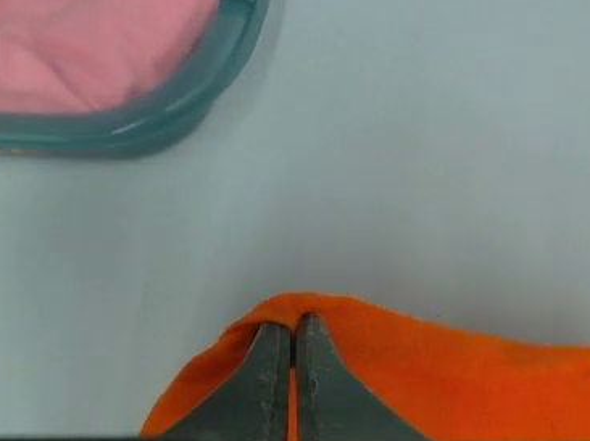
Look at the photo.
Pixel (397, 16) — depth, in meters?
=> roughly 0.384 meters
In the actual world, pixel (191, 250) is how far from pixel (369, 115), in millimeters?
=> roughly 127 millimeters
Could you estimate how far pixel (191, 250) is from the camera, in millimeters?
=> roughly 341 millimeters
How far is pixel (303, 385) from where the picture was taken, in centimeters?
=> roughly 9.9 centimeters
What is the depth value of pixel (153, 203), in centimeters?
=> roughly 35.2 centimeters
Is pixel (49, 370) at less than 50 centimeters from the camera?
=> yes
